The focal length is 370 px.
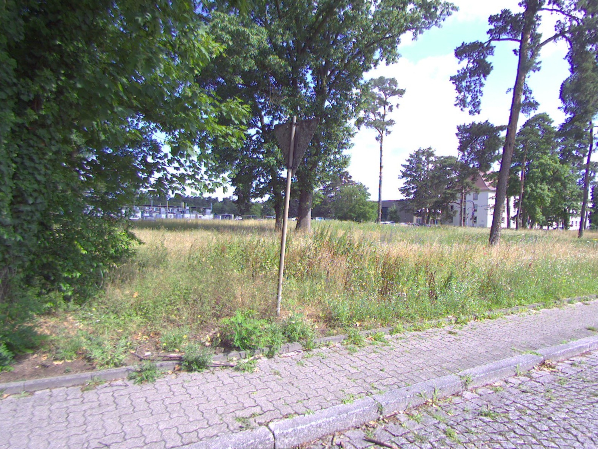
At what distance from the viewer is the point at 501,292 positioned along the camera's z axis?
6954 mm

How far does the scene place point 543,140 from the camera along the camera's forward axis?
56.4 m

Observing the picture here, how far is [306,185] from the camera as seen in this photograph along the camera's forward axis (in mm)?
28378

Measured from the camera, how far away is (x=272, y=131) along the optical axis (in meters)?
5.18

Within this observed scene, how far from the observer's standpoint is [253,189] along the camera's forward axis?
92.1 feet

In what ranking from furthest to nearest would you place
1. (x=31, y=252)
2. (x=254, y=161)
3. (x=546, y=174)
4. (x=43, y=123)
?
1. (x=546, y=174)
2. (x=254, y=161)
3. (x=31, y=252)
4. (x=43, y=123)

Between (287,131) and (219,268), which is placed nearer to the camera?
(287,131)

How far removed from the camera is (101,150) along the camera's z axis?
653 centimetres

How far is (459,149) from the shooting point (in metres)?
20.7

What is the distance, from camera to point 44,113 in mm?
4014

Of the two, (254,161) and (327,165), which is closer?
(254,161)

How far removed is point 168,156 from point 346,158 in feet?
76.0

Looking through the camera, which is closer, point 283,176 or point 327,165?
point 283,176

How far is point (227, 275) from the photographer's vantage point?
554cm

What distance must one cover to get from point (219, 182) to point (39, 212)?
3265 mm

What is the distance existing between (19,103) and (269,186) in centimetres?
2571

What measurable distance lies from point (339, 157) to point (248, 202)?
11.5 metres

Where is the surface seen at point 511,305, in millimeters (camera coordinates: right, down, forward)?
(3735, 1364, 6602)

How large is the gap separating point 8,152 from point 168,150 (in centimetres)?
221

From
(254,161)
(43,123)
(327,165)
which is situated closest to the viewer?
(43,123)

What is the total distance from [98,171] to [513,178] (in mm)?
74977

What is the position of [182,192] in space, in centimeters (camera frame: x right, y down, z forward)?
(-248, -66, 774)

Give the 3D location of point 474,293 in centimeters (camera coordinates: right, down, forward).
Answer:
(330, 125, 703)
